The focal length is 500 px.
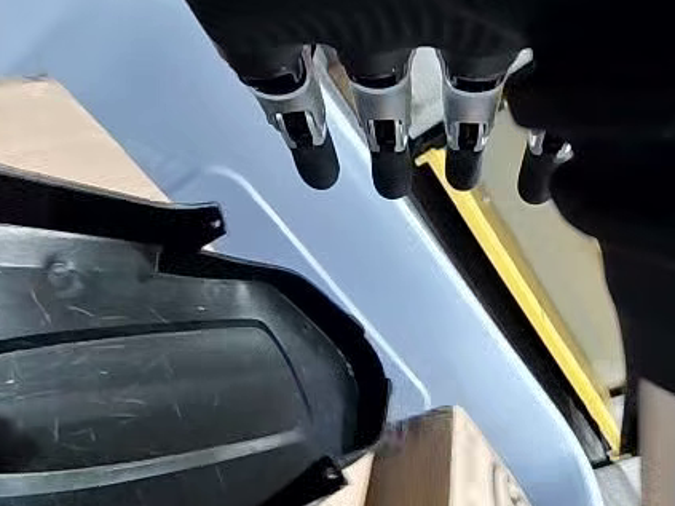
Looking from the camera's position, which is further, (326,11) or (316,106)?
(316,106)

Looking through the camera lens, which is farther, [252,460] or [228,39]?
[252,460]

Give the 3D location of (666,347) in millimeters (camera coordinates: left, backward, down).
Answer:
(-41, -56, 12)

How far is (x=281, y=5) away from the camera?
3.32 inches

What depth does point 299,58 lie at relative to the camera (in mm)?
123

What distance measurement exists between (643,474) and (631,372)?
0.054 feet

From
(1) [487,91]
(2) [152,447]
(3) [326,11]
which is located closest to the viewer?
(3) [326,11]

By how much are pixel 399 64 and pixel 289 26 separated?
0.230ft

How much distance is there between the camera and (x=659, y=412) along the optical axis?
0.196ft

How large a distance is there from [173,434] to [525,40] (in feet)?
0.358

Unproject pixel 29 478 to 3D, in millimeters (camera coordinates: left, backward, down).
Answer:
(54, -96, 41)

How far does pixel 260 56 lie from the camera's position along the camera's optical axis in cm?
10.9

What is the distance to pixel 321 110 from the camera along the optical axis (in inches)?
6.47

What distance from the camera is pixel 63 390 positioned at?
110mm

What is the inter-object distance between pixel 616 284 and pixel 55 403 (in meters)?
0.106

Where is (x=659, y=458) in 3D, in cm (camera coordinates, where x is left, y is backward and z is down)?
(-4.5, -6.1, 2.8)

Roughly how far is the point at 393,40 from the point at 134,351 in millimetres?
93

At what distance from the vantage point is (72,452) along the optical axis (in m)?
0.103

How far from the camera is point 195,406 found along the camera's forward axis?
129 mm

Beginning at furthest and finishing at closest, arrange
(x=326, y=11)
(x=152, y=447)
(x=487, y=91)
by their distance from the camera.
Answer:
(x=487, y=91)
(x=152, y=447)
(x=326, y=11)

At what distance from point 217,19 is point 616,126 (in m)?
0.069

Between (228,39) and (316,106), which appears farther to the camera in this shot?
(316,106)

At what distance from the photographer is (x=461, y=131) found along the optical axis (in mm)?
172
